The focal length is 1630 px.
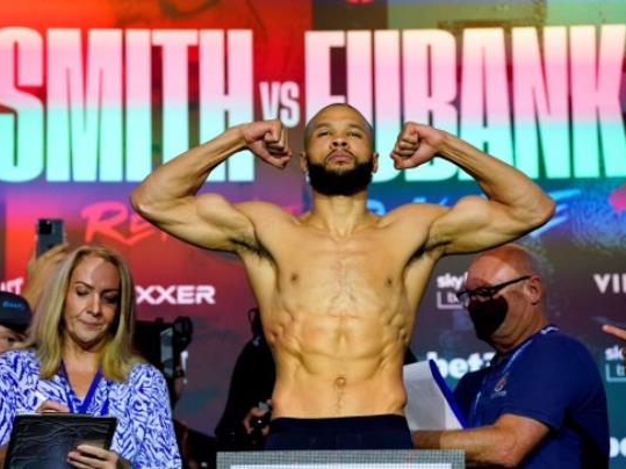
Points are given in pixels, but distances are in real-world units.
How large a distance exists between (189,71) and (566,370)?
2.51 metres

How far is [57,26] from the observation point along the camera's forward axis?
22.2 ft

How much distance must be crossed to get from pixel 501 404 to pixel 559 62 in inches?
90.2

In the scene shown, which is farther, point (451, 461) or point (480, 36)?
point (480, 36)

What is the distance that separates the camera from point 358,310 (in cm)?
449

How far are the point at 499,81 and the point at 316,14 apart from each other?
81 cm

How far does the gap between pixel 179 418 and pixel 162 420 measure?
198 cm

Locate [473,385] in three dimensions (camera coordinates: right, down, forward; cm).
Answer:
(53, 50, 536)

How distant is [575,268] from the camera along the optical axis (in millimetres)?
6705

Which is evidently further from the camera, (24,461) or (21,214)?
(21,214)

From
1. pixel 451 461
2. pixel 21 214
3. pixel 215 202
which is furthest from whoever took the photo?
pixel 21 214

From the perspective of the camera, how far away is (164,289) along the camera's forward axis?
669cm

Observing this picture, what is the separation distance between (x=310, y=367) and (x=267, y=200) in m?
2.29

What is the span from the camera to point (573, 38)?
679 centimetres

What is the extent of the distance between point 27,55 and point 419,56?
1.63 m

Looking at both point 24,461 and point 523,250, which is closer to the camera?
point 24,461

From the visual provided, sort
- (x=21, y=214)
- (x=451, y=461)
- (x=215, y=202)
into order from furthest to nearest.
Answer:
(x=21, y=214)
(x=215, y=202)
(x=451, y=461)

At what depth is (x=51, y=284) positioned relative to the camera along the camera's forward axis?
4.76 m

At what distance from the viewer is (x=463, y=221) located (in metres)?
4.69

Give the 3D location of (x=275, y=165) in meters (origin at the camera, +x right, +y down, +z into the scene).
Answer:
(-0.11, -0.20, 4.68)

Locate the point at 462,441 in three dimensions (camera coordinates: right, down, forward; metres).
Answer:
(0.44, 0.60, 4.74)

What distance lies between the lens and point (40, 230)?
6.12 metres

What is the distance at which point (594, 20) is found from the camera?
6.81 meters
